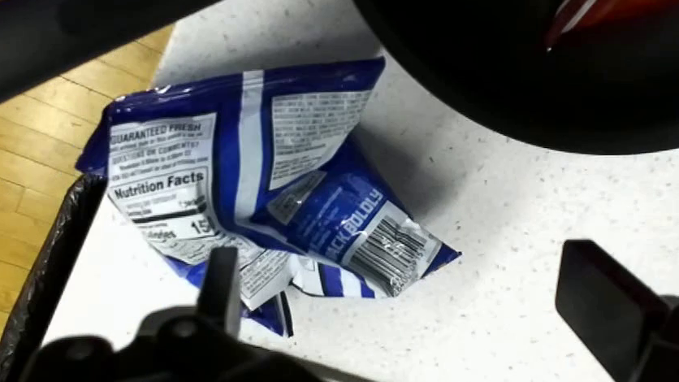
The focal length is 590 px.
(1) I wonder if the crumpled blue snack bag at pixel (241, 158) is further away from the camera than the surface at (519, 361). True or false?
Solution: false
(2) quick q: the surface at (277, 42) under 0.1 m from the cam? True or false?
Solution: false
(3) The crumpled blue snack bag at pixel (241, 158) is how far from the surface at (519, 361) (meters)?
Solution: 0.240
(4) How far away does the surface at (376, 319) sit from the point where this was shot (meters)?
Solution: 0.330
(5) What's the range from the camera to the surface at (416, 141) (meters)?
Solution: 0.292
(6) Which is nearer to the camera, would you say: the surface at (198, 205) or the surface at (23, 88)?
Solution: surface at (23, 88)
